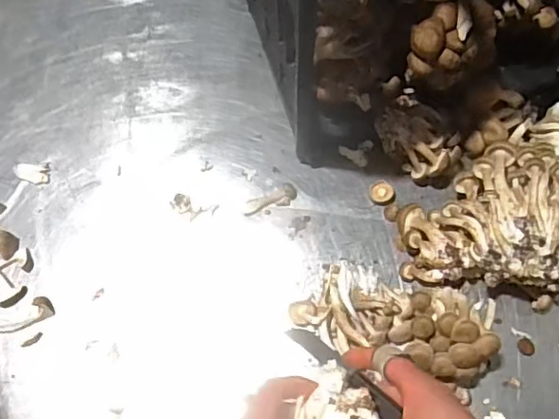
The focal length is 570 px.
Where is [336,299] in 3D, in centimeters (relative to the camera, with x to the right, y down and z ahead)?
(5.8, 9.2, 57.3)

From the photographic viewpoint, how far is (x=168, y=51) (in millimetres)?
749

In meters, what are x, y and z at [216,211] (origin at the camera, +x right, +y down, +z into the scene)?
(-0.073, 0.002, 0.661)

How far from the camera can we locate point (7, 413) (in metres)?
0.601

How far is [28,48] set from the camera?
0.760 meters

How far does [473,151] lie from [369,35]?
183 millimetres

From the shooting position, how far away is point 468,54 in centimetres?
59.5

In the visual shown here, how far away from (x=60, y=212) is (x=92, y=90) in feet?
0.549

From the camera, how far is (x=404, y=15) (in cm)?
62.6

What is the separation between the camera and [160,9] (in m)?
0.774

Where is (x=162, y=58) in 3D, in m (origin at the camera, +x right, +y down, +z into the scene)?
(-0.153, -0.197, 0.744)

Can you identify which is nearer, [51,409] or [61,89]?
[51,409]

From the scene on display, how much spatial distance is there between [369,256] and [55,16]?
1.740 feet

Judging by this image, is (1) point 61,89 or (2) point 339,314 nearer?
(2) point 339,314

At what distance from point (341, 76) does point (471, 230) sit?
0.722 feet

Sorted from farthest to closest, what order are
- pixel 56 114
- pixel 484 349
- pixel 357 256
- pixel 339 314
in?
pixel 56 114 > pixel 357 256 > pixel 339 314 > pixel 484 349

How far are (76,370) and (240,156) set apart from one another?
0.300m

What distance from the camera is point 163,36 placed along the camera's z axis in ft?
2.483

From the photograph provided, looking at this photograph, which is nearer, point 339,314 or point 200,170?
point 339,314

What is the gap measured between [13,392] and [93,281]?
0.137 metres

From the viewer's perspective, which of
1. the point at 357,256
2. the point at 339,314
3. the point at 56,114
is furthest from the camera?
the point at 56,114

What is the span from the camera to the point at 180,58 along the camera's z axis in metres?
0.743

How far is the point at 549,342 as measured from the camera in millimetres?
604
